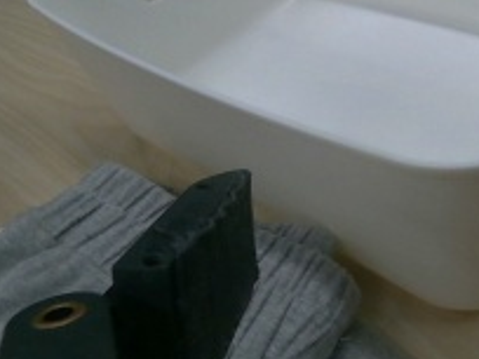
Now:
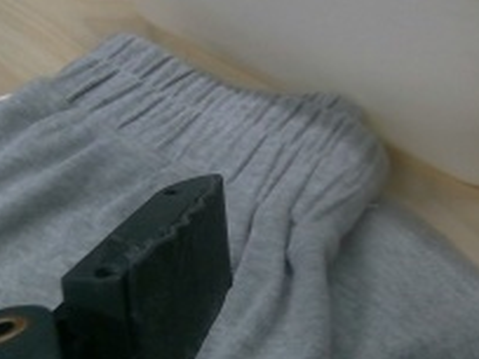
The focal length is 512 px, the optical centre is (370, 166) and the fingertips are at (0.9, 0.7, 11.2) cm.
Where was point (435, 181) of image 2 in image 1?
[407, 302]
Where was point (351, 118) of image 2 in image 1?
[321, 254]
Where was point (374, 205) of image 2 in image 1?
[346, 338]
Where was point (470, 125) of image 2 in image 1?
[433, 263]
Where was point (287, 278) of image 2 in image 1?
out of view
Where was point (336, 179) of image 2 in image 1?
[308, 321]
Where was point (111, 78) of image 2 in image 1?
[96, 212]
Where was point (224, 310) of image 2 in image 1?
out of view
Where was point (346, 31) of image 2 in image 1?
[313, 179]
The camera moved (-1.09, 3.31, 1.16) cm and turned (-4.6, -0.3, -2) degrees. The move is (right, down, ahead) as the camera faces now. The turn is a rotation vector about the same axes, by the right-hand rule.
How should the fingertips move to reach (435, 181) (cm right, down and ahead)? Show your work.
In image 1: (407, 302)
Lens distortion: small
Without the rotation = (407, 302) rotated by (4.6, 0.3, 2) degrees = (405, 260)
Disparity in y = 260 - 181 = 79 px
Pixels from centre = 260 - 166 = 94 px
Depth = (focal length × move down - pixels from centre × move ahead) / disparity = (512 × 3.31 - 94 × 1.16) / 79 = (1694.72 - 109.04) / 79 = 1585.68 / 79 = 20.1 cm
Right of the camera = (x - centre x) × depth / focal length = (435 - 370) × 20.1 / 512 = 2.6 cm
Down from the camera = (y - centre y) × depth / focal length = (181 - 166) × 20.1 / 512 = 0.6 cm
From the fingertips = (right, down, depth) - fingertips = (2.6, 0.6, 20.1) - (0.9, 0.7, 11.2) = (1.7, -0.1, 8.9) cm
Between the fingers? no
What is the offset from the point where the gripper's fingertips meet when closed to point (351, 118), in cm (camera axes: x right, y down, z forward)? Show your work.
In image 1: (321, 254)
Lens distortion: small
Without the rotation = (321, 254) rotated by (4.6, 0.3, 2) degrees = (322, 210)
Disparity in y = 210 - 118 = 92 px
Pixels from centre = 210 - 166 = 44 px
Depth = (focal length × move down - pixels from centre × move ahead) / disparity = (512 × 3.31 - 44 × 1.16) / 92 = (1694.72 - 51.04) / 92 = 1643.68 / 92 = 17.9 cm
Right of the camera = (x - centre x) × depth / focal length = (351 - 370) × 17.9 / 512 = -0.7 cm
Down from the camera = (y - centre y) × depth / focal length = (118 - 166) × 17.9 / 512 = -1.7 cm
From the fingertips = (right, down, depth) - fingertips = (-0.7, -1.7, 17.9) - (0.9, 0.7, 11.2) = (-1.6, -2.4, 6.7) cm
Between the fingers? no
